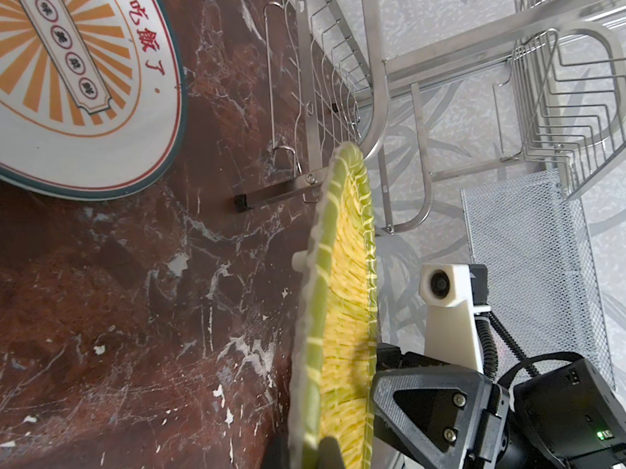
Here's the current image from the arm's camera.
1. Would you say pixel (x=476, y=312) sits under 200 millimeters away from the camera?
no
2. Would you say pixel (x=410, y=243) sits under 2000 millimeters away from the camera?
yes
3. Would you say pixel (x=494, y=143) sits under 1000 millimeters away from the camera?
yes
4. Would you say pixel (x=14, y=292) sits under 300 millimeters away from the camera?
yes
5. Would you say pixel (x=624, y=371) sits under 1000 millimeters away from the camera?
yes
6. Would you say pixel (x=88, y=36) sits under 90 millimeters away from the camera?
no
